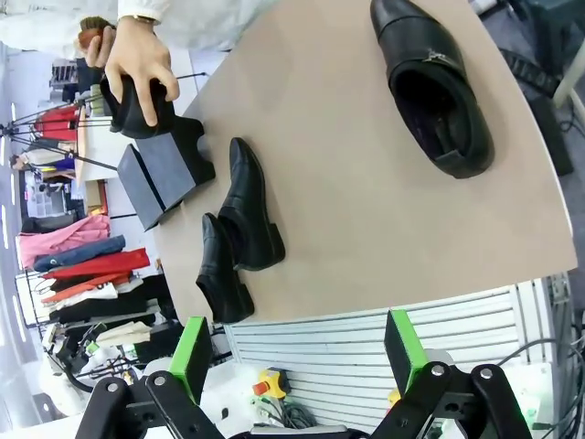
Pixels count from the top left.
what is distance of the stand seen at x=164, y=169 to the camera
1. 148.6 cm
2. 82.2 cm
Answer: 2.
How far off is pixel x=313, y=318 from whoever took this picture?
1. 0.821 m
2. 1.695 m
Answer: 1.
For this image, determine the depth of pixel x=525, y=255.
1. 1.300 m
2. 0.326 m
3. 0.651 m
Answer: 2.
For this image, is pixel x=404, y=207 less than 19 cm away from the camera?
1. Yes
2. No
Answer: 2.
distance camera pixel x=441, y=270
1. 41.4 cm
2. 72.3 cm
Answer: 1.
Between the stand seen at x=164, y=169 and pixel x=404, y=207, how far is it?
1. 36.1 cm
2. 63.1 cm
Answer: 2.
